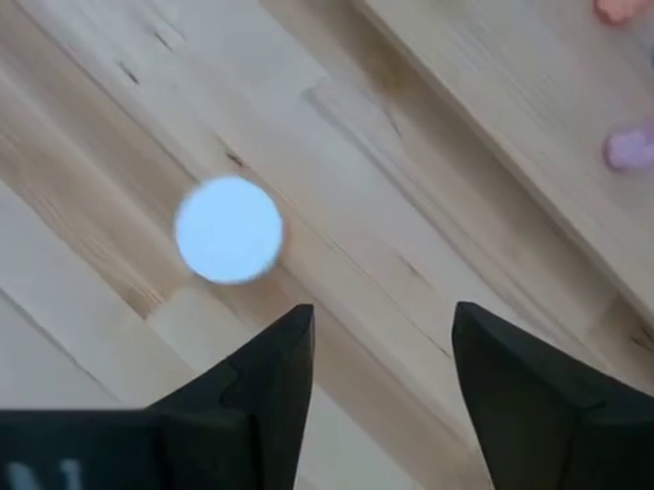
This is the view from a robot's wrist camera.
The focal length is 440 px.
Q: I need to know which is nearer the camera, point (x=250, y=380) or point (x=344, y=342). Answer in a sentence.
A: Looking at point (x=250, y=380) and point (x=344, y=342), what sits nearer the lens is point (x=250, y=380).
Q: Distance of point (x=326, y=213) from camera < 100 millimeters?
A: Nope
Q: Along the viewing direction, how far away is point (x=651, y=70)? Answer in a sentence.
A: Measured from the camera, point (x=651, y=70) is 208 millimeters away.
